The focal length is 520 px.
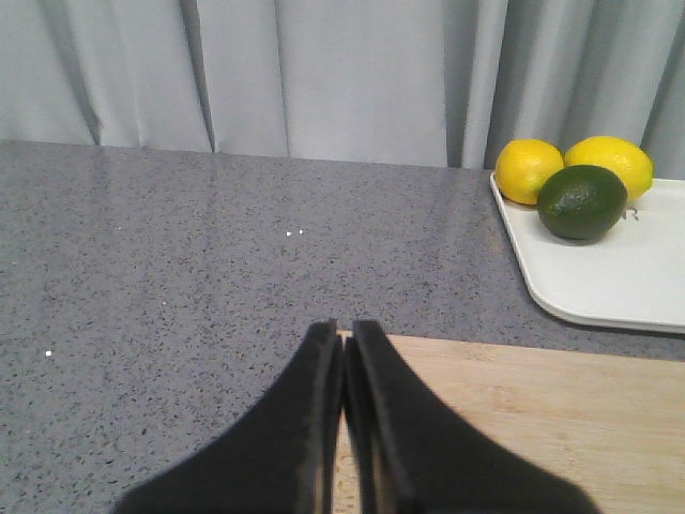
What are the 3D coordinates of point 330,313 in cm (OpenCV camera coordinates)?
(-0.9, 5.7, 37.7)

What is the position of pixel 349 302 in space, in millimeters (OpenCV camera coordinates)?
(4, 51, 387)

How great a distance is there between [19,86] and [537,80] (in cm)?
58.1

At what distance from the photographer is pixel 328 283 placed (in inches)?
16.07

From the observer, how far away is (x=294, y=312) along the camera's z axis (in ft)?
1.234

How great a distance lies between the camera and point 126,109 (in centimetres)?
60.5

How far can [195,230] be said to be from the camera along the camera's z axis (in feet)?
1.546

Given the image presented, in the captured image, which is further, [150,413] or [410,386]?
[150,413]

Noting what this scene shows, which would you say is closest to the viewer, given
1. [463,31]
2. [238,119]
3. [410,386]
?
[410,386]

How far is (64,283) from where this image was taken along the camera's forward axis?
0.394 meters

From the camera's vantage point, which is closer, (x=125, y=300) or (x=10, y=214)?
(x=125, y=300)

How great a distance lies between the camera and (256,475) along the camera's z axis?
6.2 centimetres

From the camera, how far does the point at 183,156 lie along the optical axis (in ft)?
2.017

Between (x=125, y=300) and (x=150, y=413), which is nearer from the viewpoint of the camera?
(x=150, y=413)

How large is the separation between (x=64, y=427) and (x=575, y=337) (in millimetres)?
322

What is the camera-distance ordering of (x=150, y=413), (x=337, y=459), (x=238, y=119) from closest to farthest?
(x=337, y=459)
(x=150, y=413)
(x=238, y=119)

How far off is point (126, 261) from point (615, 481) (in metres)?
0.360

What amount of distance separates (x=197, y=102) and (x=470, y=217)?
0.330 m

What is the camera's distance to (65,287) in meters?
0.389

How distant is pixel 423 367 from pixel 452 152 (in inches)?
14.84

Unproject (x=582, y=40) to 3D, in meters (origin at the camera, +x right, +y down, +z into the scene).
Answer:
(0.269, -0.217, 0.596)

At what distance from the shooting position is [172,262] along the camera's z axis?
42.3cm

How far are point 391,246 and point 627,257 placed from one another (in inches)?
8.03
